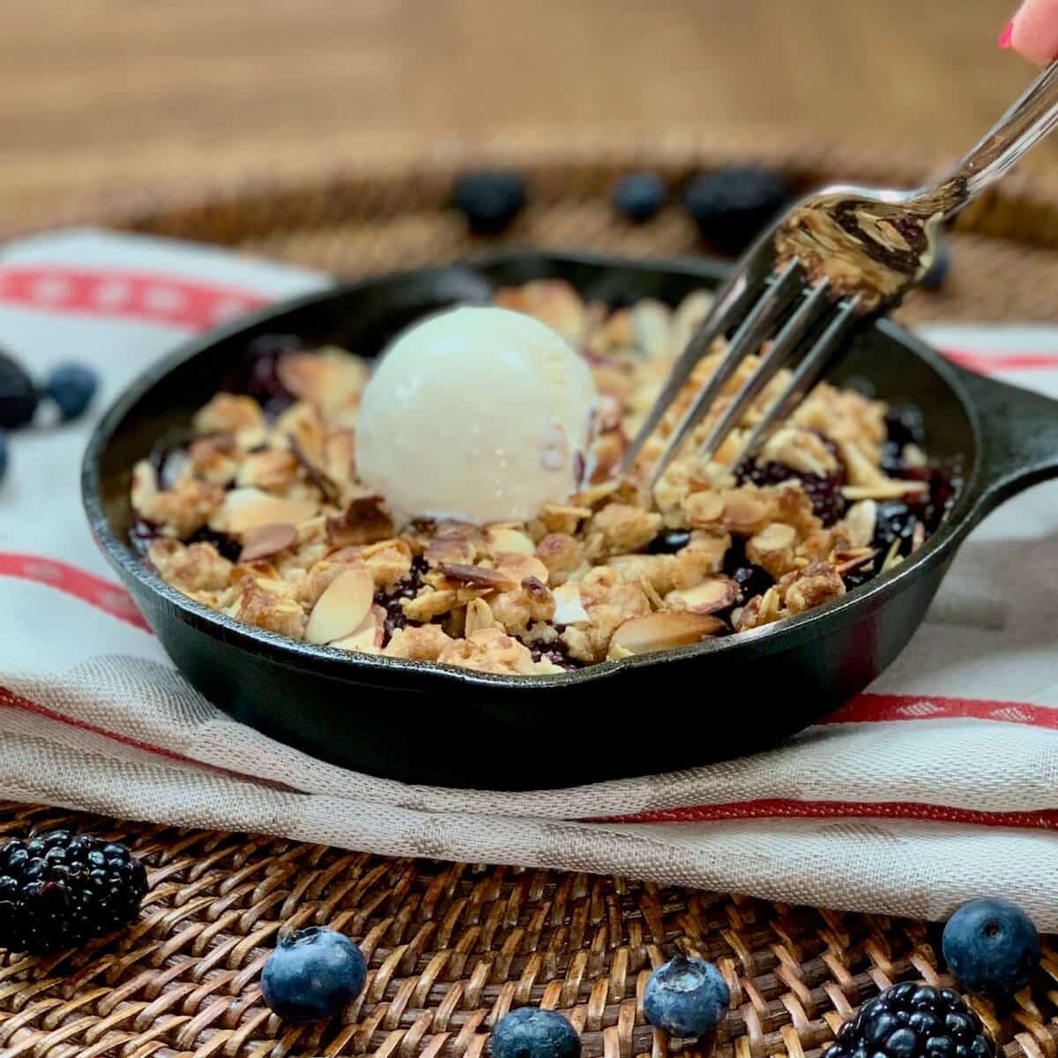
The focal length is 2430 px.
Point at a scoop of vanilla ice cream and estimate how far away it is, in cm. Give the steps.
Pixel: (475, 418)
Edges: (356, 456), (592, 380)
Span in the image = √((592 - 356)² + (456 - 380)²) = 248 px
Physical span ≈ 4.5 cm
Distance from the camera = focal length × physical span / span in the image = 2430 × 4.5 / 248 = 44.1 cm
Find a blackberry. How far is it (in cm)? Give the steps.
Pixel: (809, 483)
Edges: (737, 466), (843, 496)
Span in the image = √((843 - 737)² + (496 - 466)²) = 110 px
Physical span ≈ 2.0 cm
Distance from the camera = focal length × physical span / span in the image = 2430 × 2.0 / 110 = 44.2 cm
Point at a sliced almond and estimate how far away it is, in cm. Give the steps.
Pixel: (665, 630)
Edges: (610, 639), (723, 622)
Span in the image = √((723 - 610)² + (639 - 622)²) = 114 px
Physical span ≈ 1.9 cm
Distance from the camera = focal length × physical span / span in the image = 2430 × 1.9 / 114 = 40.5 cm
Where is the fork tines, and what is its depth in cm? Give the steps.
Pixel: (749, 334)
Edges: (629, 467), (825, 279)
Span in the image = √((825 - 629)² + (467 - 279)²) = 272 px
Physical span ≈ 5.0 cm
Distance from the camera = focal length × physical span / span in the image = 2430 × 5.0 / 272 = 44.7 cm
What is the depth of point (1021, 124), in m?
0.401
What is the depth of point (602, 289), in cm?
53.0
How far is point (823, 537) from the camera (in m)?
0.426
